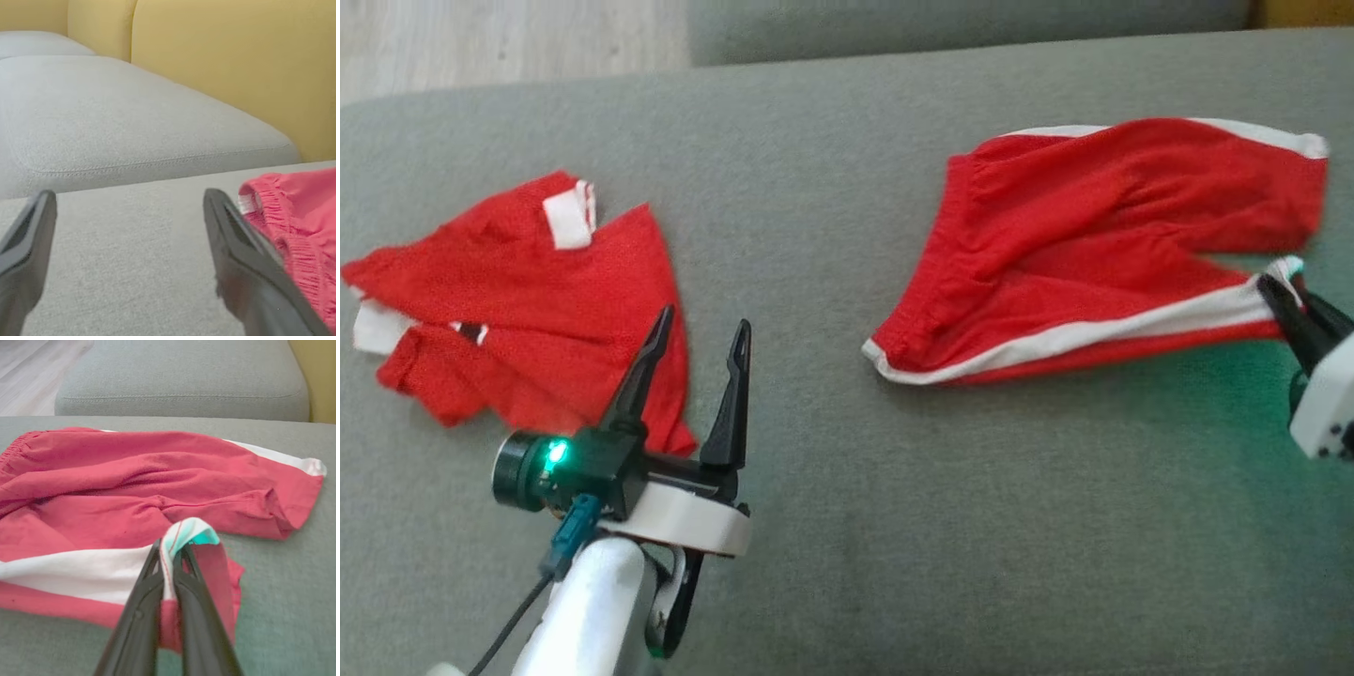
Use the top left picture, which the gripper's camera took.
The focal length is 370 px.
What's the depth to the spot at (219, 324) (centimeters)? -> 23.3cm
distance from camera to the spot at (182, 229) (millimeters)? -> 331mm
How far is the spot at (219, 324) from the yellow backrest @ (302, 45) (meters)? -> 0.693m
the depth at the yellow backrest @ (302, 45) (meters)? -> 0.782m
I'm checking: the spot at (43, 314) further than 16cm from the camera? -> Yes
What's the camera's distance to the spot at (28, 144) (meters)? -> 0.598m
